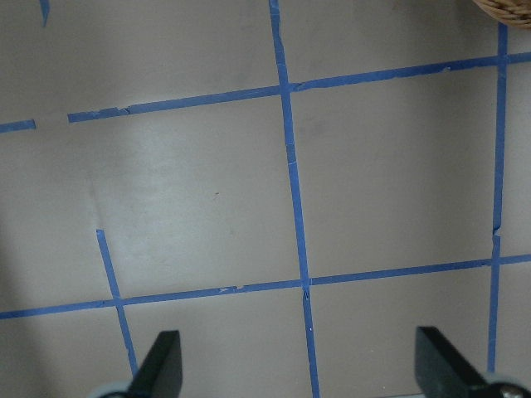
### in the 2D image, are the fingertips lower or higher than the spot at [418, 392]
higher

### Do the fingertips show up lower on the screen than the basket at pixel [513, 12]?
yes

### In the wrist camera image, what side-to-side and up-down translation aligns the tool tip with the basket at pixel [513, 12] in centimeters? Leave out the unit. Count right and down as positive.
(20.3, -20.1)

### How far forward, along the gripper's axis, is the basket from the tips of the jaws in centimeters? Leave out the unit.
20.0

